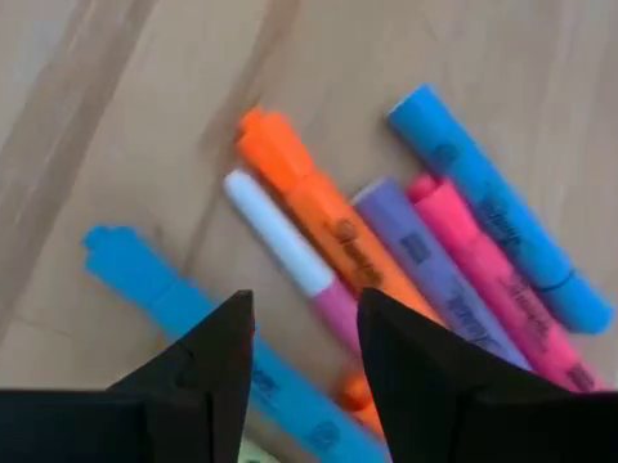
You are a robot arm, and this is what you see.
Going 2.4 inches along the direction the fingers point: short of the white cap at (280, 238) still? Reply YES or NO. -> NO
Is the orange highlighter at (318, 211) still farther away than 0.6 inches along the line the tool tip is pointing? Reply YES or NO. -> YES
